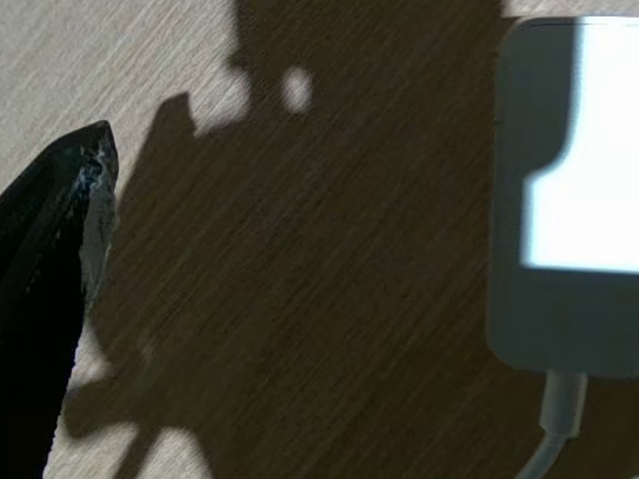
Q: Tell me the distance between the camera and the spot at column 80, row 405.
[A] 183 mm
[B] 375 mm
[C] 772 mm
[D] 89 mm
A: A
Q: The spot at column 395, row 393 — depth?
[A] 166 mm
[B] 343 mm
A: A
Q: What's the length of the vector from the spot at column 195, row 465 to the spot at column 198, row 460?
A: 1 mm
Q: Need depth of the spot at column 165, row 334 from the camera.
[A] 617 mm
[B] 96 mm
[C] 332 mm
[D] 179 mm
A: D
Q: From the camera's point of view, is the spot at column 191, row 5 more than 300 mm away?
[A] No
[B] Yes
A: A
